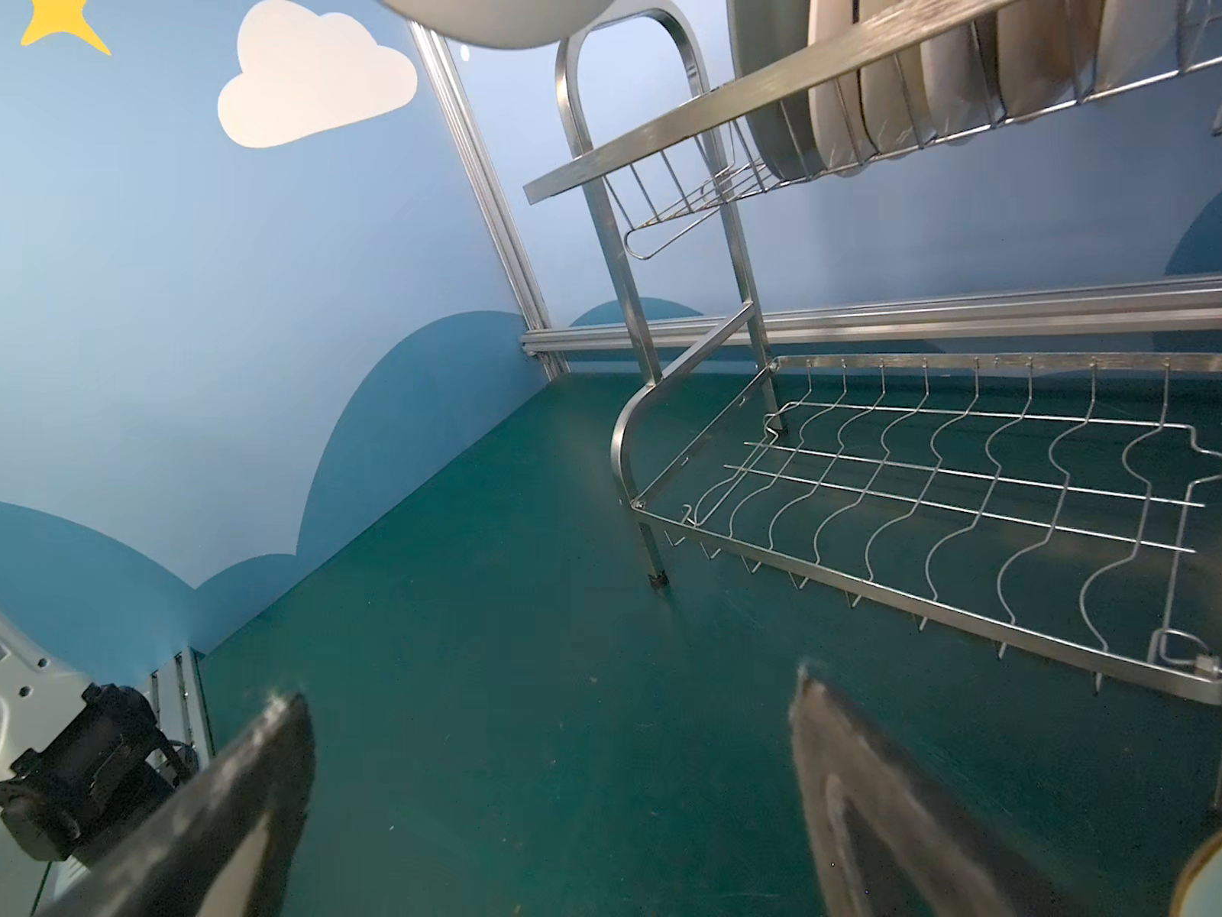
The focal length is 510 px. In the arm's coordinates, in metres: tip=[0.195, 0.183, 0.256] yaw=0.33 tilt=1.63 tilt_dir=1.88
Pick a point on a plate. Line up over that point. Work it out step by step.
Plate: at (772, 36)
Where the gripper would land: below the image
Gap right in the image ≈ 0.141 m
Gap up in the image ≈ 0.192 m
Image right, in the arm's axes = (cos(yaw), sin(yaw)) = (cos(0.33), sin(0.33)) = (0.946, 0.324)
Image up, in the arm's axes = (-sin(yaw), cos(yaw)) = (-0.324, 0.946)
Move = gap right · image right + gap up · image up = 0.141 · (0.946, 0.324) + 0.192 · (-0.324, 0.946) = (0.071, 0.227) m
New position = tip + move = (0.195, 0.183) + (0.071, 0.227) = (0.266, 0.410) m
Distance to move = √(0.071² + 0.227²) = 0.238 m
Lined up already (within 0.02 m)? 0.238 ≥ 0.02, so no
